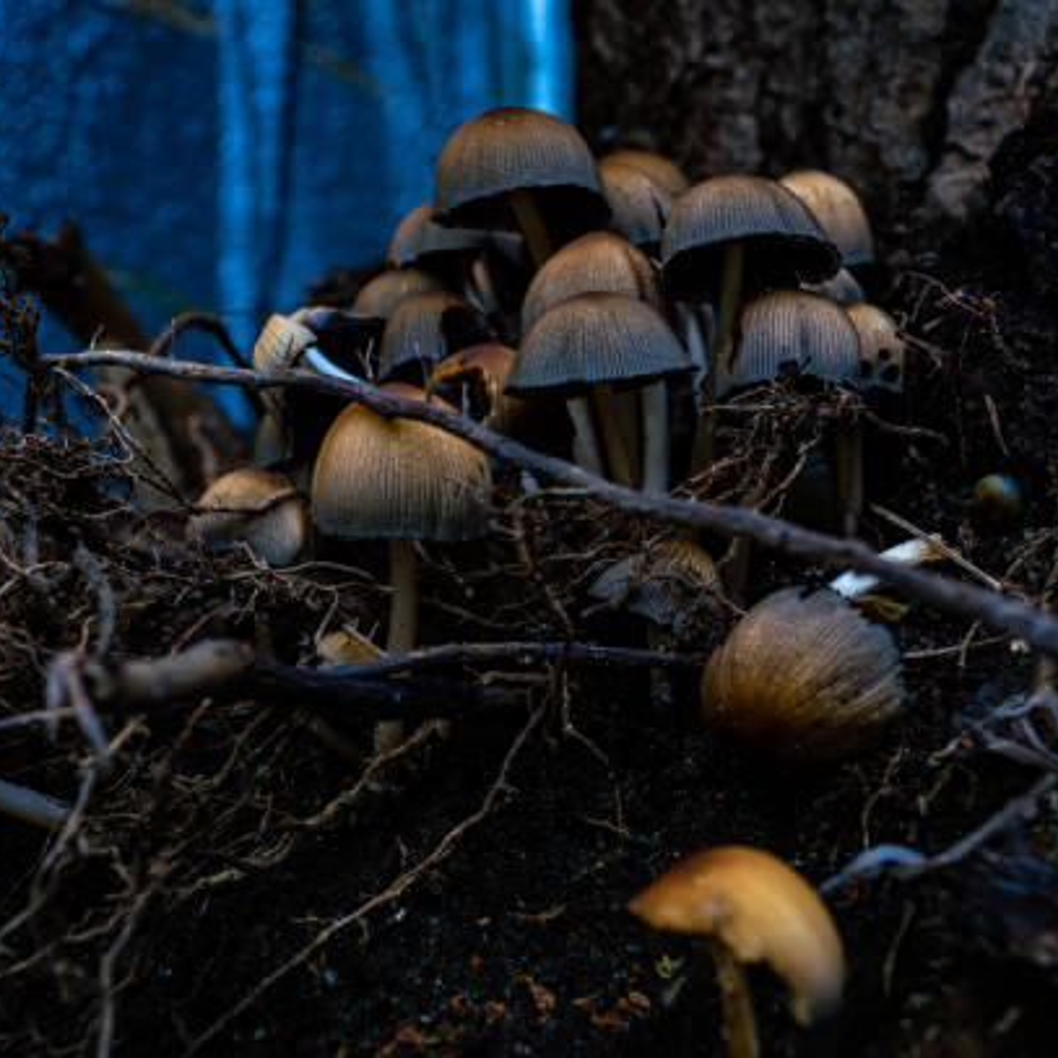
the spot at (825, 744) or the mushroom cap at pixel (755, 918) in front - The mushroom cap at pixel (755, 918)
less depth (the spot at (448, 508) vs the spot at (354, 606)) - The spot at (448, 508)
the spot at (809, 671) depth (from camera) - 14.9 cm
